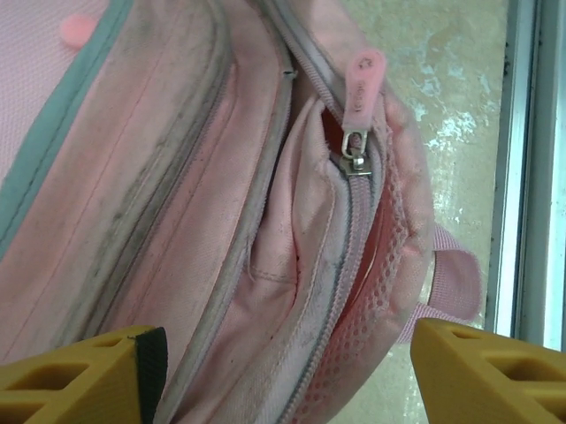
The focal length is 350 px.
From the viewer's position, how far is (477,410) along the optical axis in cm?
6.3

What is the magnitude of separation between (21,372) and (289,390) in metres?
0.066

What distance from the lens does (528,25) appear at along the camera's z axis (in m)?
0.206

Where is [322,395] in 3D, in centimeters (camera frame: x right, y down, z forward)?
(1.4, 6.0, 11.3)

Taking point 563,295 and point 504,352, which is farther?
point 563,295

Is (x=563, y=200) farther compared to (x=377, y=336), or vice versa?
(x=563, y=200)

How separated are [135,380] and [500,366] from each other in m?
0.078

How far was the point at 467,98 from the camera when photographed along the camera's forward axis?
7.79 inches

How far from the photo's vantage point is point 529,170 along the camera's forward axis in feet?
0.634

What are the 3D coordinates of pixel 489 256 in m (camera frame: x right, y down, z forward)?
(0.113, 0.024, 0.185)

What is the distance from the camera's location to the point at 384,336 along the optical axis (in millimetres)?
110

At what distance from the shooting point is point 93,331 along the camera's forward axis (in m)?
0.121

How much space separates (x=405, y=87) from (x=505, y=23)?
73 millimetres

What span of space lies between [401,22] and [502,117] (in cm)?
8.2

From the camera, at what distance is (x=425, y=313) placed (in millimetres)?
174

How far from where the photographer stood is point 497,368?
0.070 metres

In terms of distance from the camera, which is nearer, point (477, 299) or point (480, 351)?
point (480, 351)

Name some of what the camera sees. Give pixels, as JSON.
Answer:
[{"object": "backpack", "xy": [177, 177]}]
